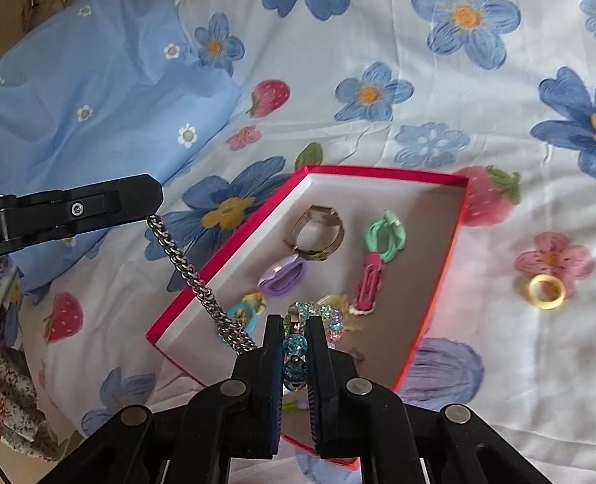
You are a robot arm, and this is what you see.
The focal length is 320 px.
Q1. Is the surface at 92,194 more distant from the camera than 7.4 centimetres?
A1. Yes

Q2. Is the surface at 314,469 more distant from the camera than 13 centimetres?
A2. Yes

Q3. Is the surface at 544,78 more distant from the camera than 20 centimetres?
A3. Yes

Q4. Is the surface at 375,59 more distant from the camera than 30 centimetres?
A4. Yes

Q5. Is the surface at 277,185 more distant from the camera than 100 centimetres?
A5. No

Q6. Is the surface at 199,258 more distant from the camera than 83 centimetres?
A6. No

